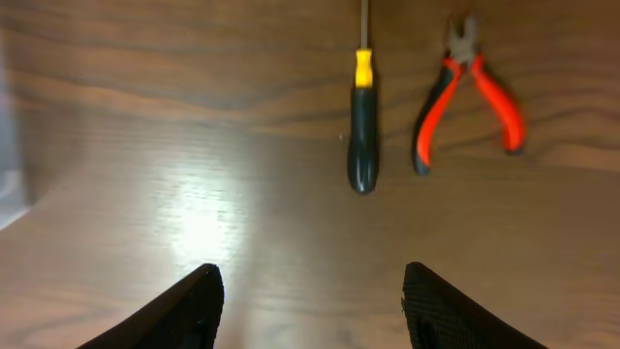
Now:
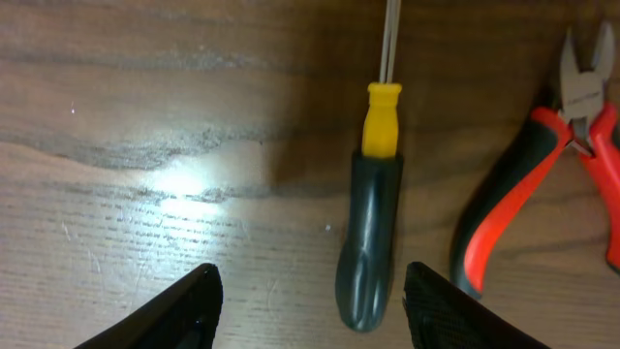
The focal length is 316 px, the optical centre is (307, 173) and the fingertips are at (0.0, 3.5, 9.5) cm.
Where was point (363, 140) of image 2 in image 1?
[356, 81]
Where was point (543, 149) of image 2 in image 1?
[448, 80]
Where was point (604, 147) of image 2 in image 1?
[480, 77]
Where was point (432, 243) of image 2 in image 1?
[401, 143]
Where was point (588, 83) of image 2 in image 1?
[464, 44]
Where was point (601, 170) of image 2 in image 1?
[482, 90]
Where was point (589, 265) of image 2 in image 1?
[493, 152]
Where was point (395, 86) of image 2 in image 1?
[369, 50]
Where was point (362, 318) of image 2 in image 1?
[362, 182]
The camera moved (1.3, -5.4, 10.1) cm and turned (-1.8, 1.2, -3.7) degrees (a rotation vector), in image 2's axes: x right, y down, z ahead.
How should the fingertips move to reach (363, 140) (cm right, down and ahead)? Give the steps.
Same point in image 1: (356, 81)
Lens distortion: small
With the camera's turn undone = (356, 81) rotated by (1.8, -1.2, 3.7) degrees = (356, 74)
Disparity in y = 74 - 140 = -66 px
Pixels from centre = 74 - 173 = -99 px
Depth = (focal length · move down - pixels from centre · move ahead) / disparity = (316 · (-5.4) - (-99) · 10.1) / (-66) = (-1706.4 - (-999.9)) / (-66) = -706.5 / (-66) = 10.7 cm
Right of the camera = (x - centre x) · depth / focal length = (363 - 307) · 10.7 / 316 = 1.9 cm
Down from the camera = (y - centre y) · depth / focal length = (140 - 173) · 10.7 / 316 = -1.1 cm
Offset = (right, down, depth) - fingertips = (1.9, -1.1, 10.7) - (0.0, 3.5, 9.5) = (1.9, -4.6, 1.2) cm
Between the fingers? no
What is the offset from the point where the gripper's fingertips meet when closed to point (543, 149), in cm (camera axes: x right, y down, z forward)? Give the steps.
Same point in image 1: (448, 80)
Lens distortion: small
With the camera's turn undone = (448, 80) rotated by (1.8, -1.2, 3.7) degrees = (447, 79)
Disparity in x = 447 - 543 = -96 px
Pixels from centre = 447 - 307 = 140 px
Depth = (focal length · move right - pixels from centre · move ahead) / disparity = (316 · 1.3 - 140 · 10.1) / (-96) = (410.8 - 1414) / (-96) = -1003.2 / (-96) = 10.5 cm
Right of the camera = (x - centre x) · depth / focal length = (543 - 307) · 10.5 / 316 = 7.8 cm
Down from the camera = (y - centre y) · depth / focal length = (149 - 173) · 10.5 / 316 = -0.8 cm
Offset = (right, down, depth) - fingertips = (7.8, -0.8, 10.5) - (0.0, 3.5, 9.5) = (7.8, -4.3, 1.0) cm
Between the fingers? no
